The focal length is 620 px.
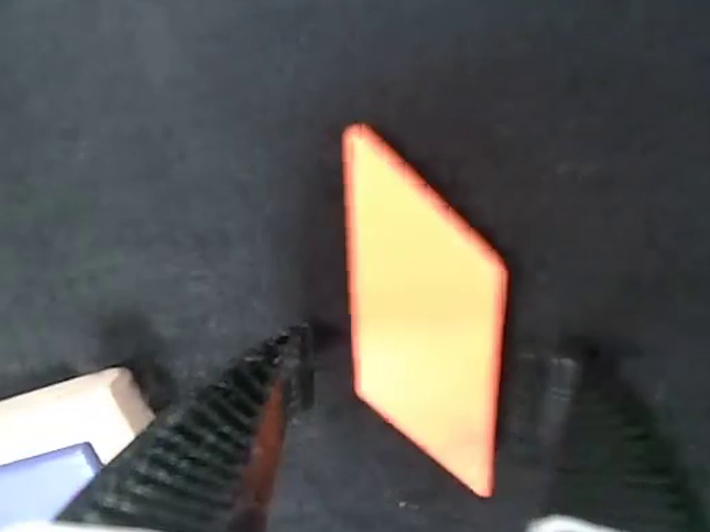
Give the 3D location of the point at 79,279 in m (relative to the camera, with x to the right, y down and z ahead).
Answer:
(-0.054, 0.003, 0.121)

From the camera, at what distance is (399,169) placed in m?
0.103

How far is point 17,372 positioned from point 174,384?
1.35 inches

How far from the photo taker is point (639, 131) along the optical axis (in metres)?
0.101

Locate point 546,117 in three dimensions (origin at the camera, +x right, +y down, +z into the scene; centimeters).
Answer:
(3.1, -2.4, 10.1)

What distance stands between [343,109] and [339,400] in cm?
5.9

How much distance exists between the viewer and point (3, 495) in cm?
13.5

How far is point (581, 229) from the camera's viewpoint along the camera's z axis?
108 millimetres

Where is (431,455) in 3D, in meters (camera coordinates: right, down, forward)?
(0.016, 0.040, 0.130)

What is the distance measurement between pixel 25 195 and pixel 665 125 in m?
0.113

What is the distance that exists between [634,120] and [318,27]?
0.053 metres

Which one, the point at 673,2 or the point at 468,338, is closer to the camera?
the point at 673,2

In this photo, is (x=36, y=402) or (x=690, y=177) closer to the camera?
(x=690, y=177)

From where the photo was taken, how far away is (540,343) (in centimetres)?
11.7

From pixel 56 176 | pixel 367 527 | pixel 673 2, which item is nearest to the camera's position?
pixel 673 2

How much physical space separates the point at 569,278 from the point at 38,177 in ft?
0.323

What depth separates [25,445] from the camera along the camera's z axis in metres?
0.132

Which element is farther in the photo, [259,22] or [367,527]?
[367,527]

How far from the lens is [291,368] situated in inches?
4.44

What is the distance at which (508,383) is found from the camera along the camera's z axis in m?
0.122

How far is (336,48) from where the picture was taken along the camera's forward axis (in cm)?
10.0

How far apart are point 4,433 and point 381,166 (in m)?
0.098

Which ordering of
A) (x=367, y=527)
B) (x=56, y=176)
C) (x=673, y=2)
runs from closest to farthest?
(x=673, y=2) → (x=56, y=176) → (x=367, y=527)
